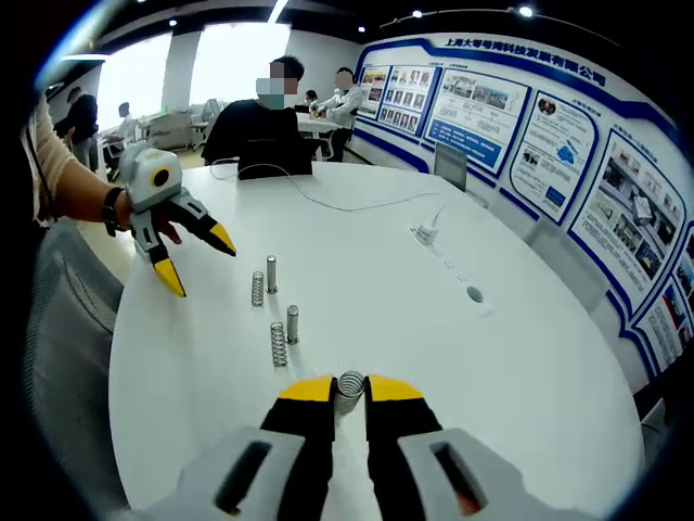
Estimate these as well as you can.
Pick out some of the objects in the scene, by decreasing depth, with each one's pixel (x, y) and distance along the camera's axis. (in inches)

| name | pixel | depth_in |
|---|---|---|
| gray mesh chair | [450, 164] | 67.8 |
| black laptop | [262, 157] | 21.8 |
| white power plug | [425, 233] | 18.3 |
| metal pin | [271, 259] | 10.3 |
| metal pin | [293, 312] | 8.5 |

